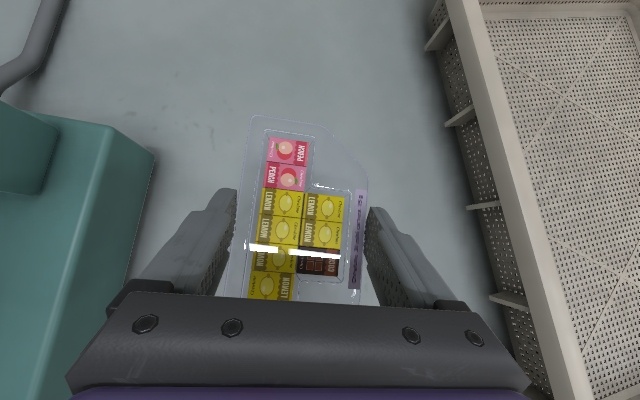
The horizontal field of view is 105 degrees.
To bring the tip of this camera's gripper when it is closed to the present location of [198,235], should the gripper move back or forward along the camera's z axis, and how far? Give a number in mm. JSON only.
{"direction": "back", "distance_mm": 56}

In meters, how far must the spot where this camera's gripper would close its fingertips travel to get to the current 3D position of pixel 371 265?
0.049

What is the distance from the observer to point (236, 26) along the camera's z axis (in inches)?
11.34

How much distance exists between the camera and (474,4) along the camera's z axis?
242 mm

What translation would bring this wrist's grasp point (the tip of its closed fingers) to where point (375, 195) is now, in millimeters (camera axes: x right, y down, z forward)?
(75, -16, 134)

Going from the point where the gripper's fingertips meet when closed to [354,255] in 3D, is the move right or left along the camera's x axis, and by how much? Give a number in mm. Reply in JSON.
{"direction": "right", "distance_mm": 32}

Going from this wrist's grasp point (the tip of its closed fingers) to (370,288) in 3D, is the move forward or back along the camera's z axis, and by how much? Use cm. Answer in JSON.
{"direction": "forward", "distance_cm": 11.7}

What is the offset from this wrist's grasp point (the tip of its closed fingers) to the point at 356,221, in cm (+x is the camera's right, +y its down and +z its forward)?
(3.4, 0.3, 0.2)

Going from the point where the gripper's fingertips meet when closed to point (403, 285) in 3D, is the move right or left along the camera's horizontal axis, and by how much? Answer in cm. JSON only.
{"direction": "right", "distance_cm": 4.4}

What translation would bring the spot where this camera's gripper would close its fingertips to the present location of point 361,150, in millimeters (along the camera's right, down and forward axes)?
(60, -70, 139)

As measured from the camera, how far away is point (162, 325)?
5.2 centimetres

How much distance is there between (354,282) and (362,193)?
0.055 m

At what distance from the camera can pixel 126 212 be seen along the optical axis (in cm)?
21.2

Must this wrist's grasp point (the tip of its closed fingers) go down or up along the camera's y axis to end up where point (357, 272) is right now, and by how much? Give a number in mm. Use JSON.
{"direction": "down", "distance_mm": 33}

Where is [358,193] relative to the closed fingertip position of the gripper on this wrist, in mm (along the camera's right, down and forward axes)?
(35, -15, 5)

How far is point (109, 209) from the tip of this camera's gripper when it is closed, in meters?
0.157

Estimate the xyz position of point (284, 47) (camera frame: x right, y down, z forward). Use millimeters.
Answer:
(-43, -183, 294)

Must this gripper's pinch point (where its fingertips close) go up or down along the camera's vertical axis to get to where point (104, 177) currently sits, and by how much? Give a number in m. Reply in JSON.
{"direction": "up", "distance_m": 0.027}
